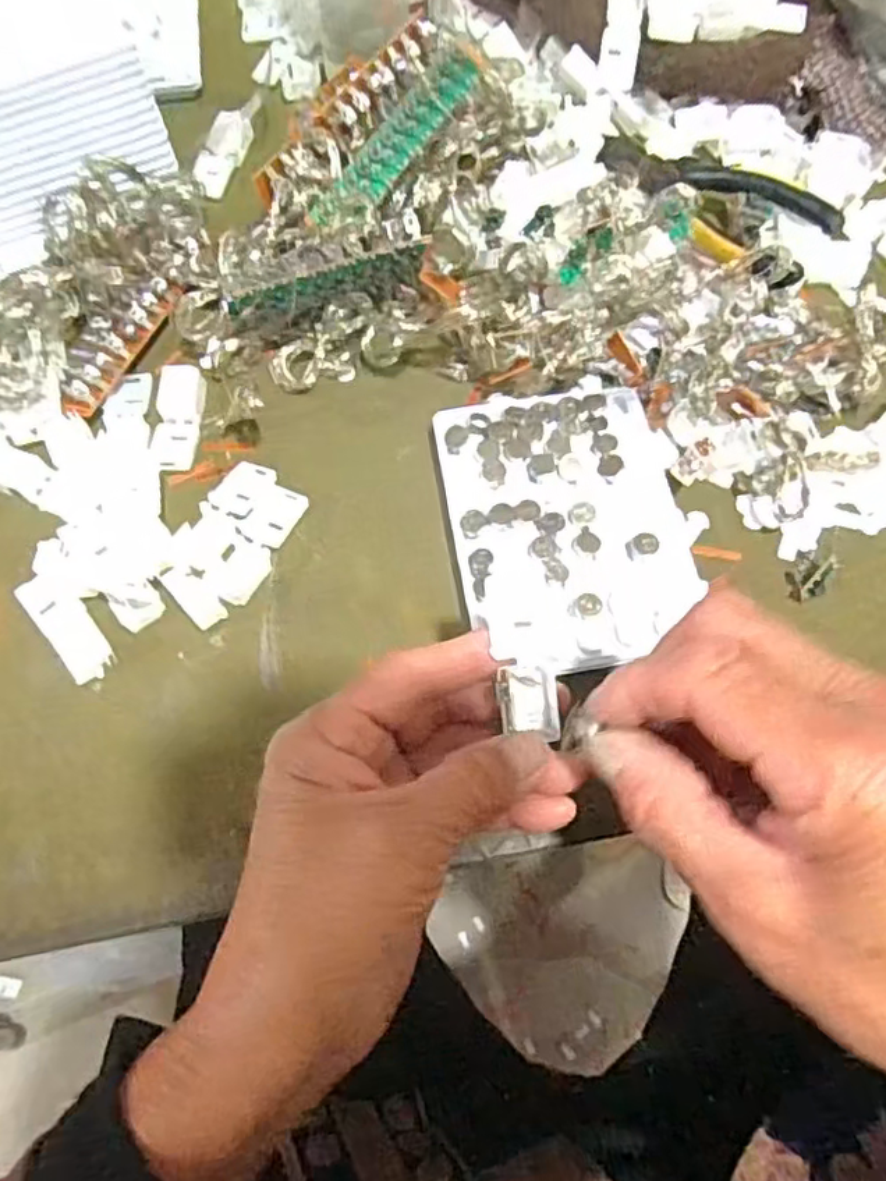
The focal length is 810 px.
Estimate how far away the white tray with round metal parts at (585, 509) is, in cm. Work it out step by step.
Endpoints: (534, 395), (603, 669)
True size ≈ 12.3 cm
Apparent size = sqrt((603 - 534)^2 + (669 - 395)^2) = 283 px
Depth = focal length * true size / apparent size = 810 * 12.3 / 283 = 35.2 cm
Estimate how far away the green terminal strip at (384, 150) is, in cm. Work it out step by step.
Endpoints: (470, 56), (326, 227)
True size ≈ 11.0 cm
Apparent size = sqrt((470 - 326)^2 + (227 - 56)^2) = 224 px
Depth = focal length * true size / apparent size = 810 * 11.0 / 224 = 39.8 cm
